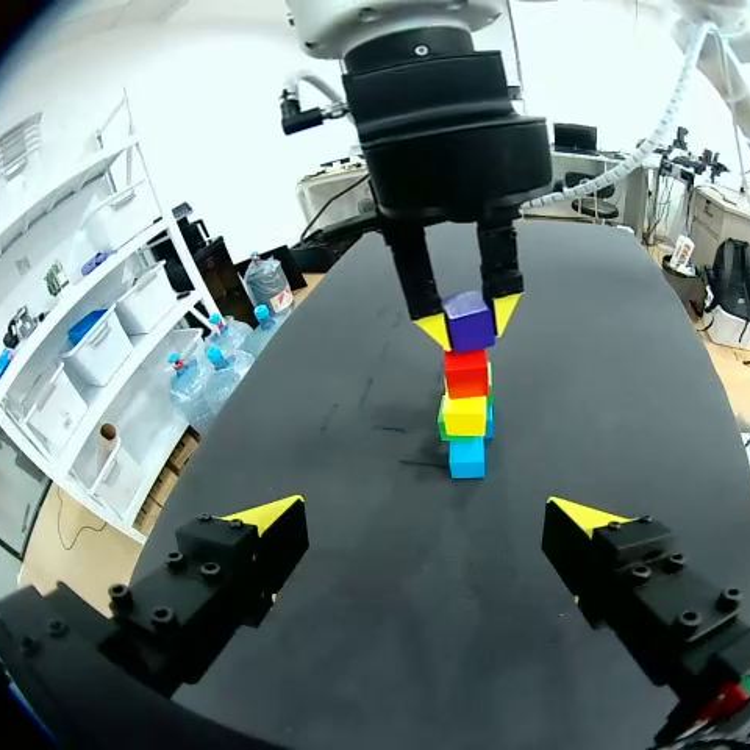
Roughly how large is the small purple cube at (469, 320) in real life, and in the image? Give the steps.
Real size ≈ 4.2 cm
Endpoints: (464, 292), (476, 350)
Apparent size = √((476 − 464)² + (350 − 292)²) = 59 px
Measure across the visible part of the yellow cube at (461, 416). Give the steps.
Real size ≈ 3.3 cm
Endpoints: (442, 416), (486, 416)
Apparent size = 486 − 442 = 44 px
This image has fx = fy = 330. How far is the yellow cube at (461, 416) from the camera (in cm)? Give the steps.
Depth = focal length × real size / apparent size = 330 × 3.3 / 44 = 24.8 cm
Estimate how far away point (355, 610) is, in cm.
21.8
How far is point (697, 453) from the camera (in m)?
0.252
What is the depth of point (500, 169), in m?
0.087
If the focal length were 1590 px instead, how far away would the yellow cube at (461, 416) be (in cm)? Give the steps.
Depth = focal length × real size / apparent size = 1590 × 3.3 / 44 = 119.2 cm
